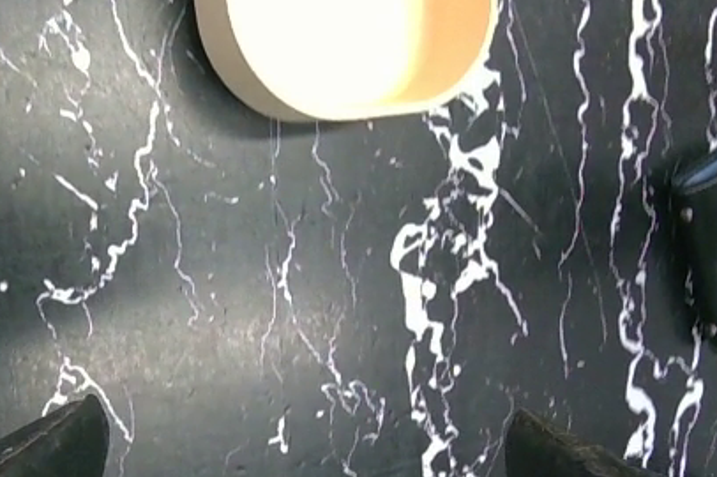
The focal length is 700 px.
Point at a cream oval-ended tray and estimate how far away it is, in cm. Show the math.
Position in the image: (345, 7)
Edges: (196, 10), (497, 10)
Span in pixels = 497 - 196 = 301 px
Actual span ≈ 10.5 cm
Distance = focal length × actual span / span in pixels = 700 × 10.5 / 301 = 24.4 cm
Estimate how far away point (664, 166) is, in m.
0.36
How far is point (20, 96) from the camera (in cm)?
22.7
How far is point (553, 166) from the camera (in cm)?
32.6
